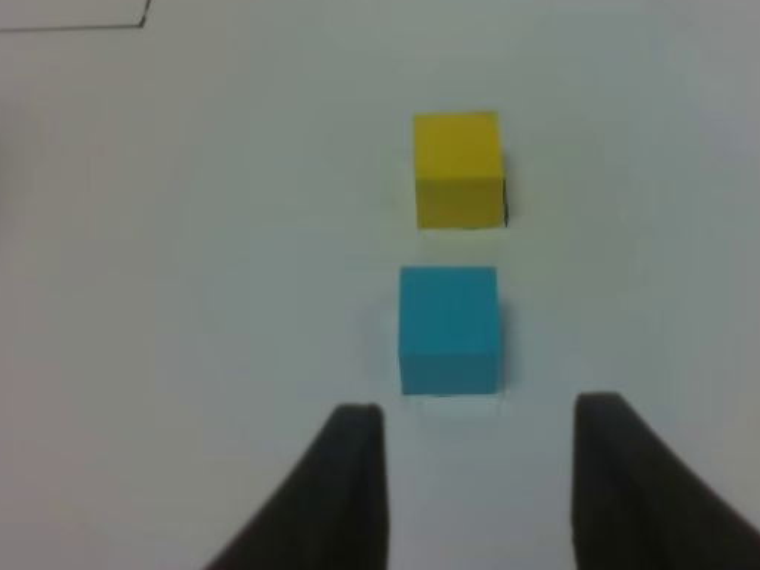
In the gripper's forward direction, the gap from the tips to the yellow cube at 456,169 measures 28.9 centimeters.
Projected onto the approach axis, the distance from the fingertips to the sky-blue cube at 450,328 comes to 21.9 centimeters.
